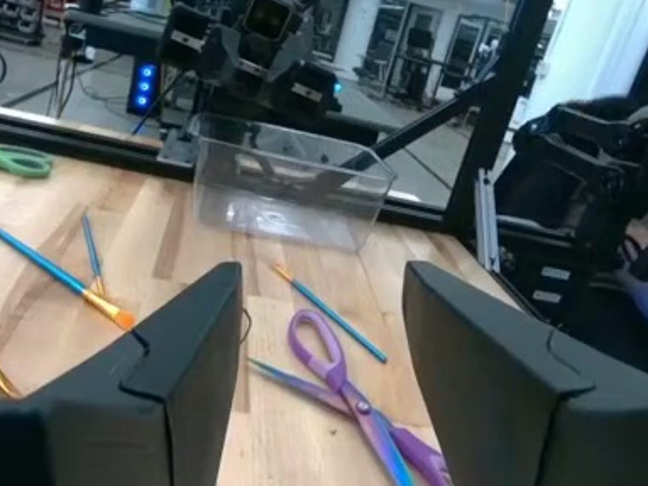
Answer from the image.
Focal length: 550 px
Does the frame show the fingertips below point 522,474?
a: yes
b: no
b
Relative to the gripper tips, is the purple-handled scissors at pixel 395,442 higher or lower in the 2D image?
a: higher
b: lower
b
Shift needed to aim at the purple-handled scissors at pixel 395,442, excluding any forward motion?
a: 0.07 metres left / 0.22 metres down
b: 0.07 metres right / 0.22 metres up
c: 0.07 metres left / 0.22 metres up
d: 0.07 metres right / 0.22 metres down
d
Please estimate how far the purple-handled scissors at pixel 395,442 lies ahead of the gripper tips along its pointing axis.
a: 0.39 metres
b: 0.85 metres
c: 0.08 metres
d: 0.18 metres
d
